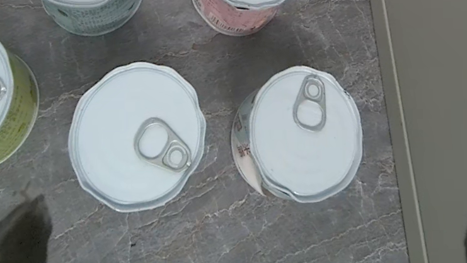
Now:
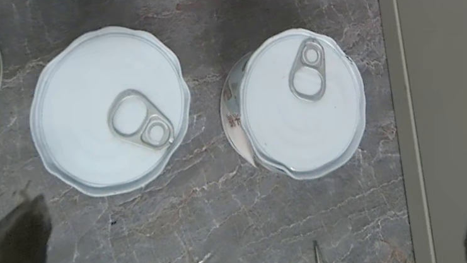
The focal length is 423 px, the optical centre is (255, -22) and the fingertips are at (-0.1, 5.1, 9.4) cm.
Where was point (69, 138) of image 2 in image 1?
[101, 159]
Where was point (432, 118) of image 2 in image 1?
[425, 151]
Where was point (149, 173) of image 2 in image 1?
[168, 193]
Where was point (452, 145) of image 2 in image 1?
[444, 176]
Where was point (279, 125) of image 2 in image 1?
[284, 153]
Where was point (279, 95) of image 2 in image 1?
[284, 124]
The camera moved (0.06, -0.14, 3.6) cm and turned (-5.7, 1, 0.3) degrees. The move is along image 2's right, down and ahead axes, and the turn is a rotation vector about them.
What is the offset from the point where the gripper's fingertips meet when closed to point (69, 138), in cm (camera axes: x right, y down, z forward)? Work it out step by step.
Same point in image 1: (101, 159)
Lens distortion: small
With the camera's turn undone = (101, 159) rotated by (5.7, -1, -0.3) degrees = (99, 113)
Shift in x = 99 - 69 = 30 px
Pixels from centre = 99 - 255 = -156 px
Depth = (focal length * move right - pixels from centre * move ahead) / shift = (423 * 0.06 - (-156) * 3.6) / 30 = (25.38 - (-561.6)) / 30 = 586.98 / 30 = 19.6 cm
Right of the camera: about -8.6 cm
Down from the camera: about 7.0 cm
Offset = (right, down, depth) - fingertips = (-8.6, 7.0, 19.6) - (-0.1, 5.1, 9.4) = (-8.5, 1.9, 10.2) cm
Between the fingers? no
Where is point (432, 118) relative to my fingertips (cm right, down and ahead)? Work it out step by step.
Same point in image 1: (425, 151)
Lens distortion: small
With the camera's turn undone = (425, 151) rotated by (5.7, -1, -0.3) degrees = (412, 102)
Shift in x = 412 - 432 = -20 px
Pixels from centre = 412 - 255 = 157 px
Depth = (focal length * move right - pixels from centre * move ahead) / shift = (423 * 0.06 - 157 * 3.6) / (-20) = (25.38 - 565.2) / (-20) = -539.82 / (-20) = 27.0 cm
Right of the camera: about 11.3 cm
Down from the camera: about 8.4 cm
Offset = (right, down, depth) - fingertips = (11.3, 8.4, 27.0) - (-0.1, 5.1, 9.4) = (11.4, 3.3, 17.6) cm
Between the fingers? no
